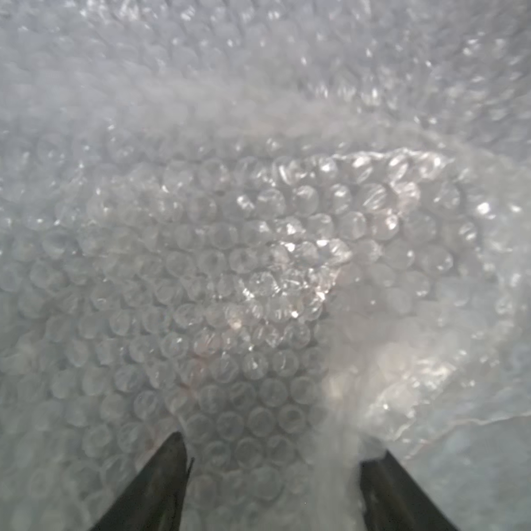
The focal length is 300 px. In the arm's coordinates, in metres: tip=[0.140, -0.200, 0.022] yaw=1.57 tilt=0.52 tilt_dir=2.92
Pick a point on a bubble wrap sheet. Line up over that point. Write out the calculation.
Bubble wrap sheet: at (208, 218)
Spot straight below the gripper: (265, 418)
Gap right in the image ≈ -0.020 m
Gap up in the image ≈ 0.068 m
Image right, in the arm's axes = (cos(yaw), sin(yaw)) = (cos(1.57), sin(1.57)) = (0.001, 1.000)
Image up, in the arm's axes = (-sin(yaw), cos(yaw)) = (-1.000, 0.001)
Move = gap right × image right + gap up × image up = -0.020 × (0.001, 1.000) + 0.068 × (-1.000, 0.001) = (-0.068, -0.020) m
New position = tip + move = (0.140, -0.200) + (-0.068, -0.020) = (0.072, -0.220) m
Distance to move = √((-0.068)² + (-0.020)²) = 0.071 m
Already lined up (within 0.02 m)? 0.071 ≥ 0.02, so no
